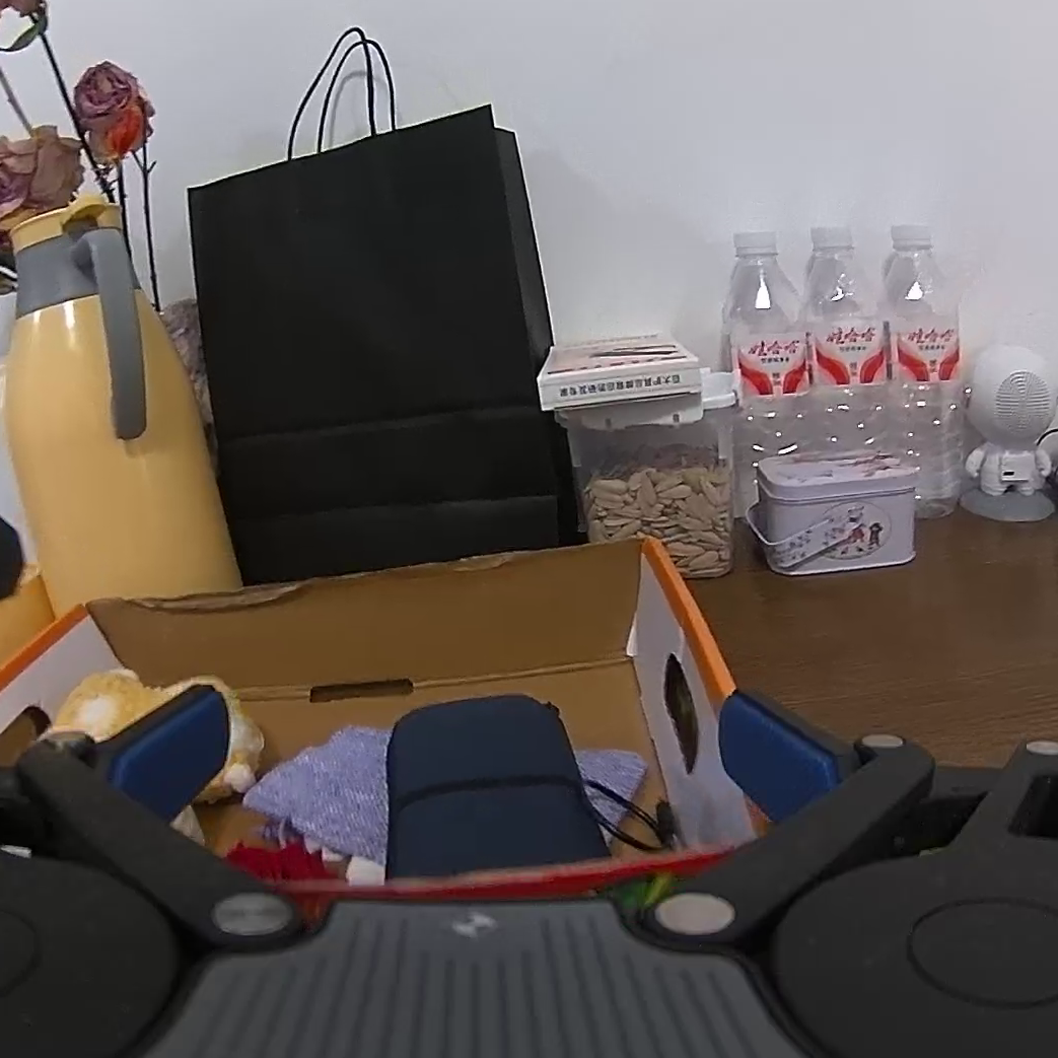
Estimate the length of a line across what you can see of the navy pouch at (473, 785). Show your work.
Actual span ≈ 6.9 cm
Endpoints: (387, 795), (581, 774)
Apparent span = √((581 − 387)² + (795 − 774)²) = 195 px
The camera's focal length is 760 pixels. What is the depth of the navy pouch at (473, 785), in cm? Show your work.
Depth = focal length × actual span ÷ apparent span = 760 × 6.9 ÷ 195 = 26.9 cm
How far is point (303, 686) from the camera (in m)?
0.409
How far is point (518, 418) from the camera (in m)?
0.494
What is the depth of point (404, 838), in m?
0.229
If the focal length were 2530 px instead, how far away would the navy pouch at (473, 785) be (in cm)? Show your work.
Depth = focal length × actual span ÷ apparent span = 2530 × 6.9 ÷ 195 = 89.5 cm
